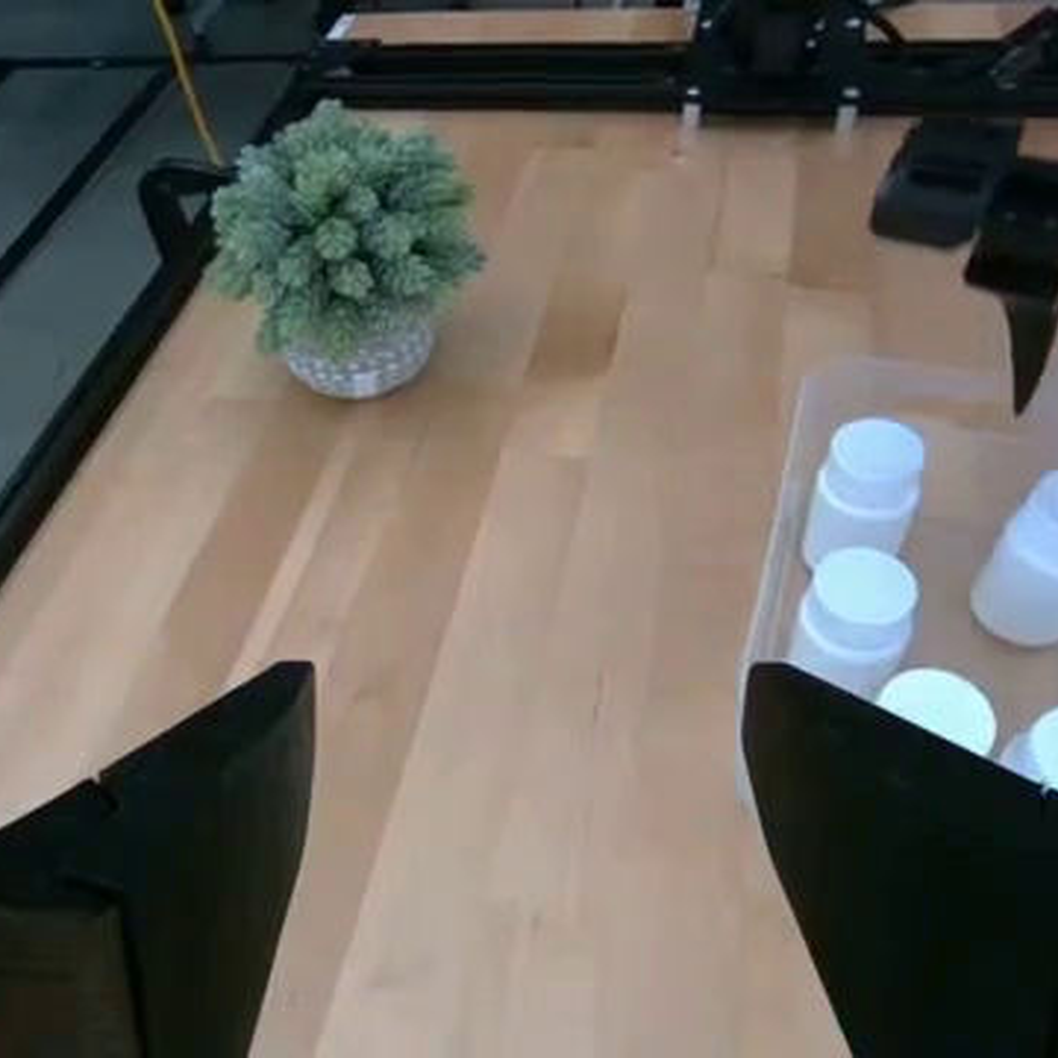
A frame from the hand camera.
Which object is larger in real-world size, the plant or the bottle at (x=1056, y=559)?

plant

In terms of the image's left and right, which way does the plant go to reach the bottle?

right

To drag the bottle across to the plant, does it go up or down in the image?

up

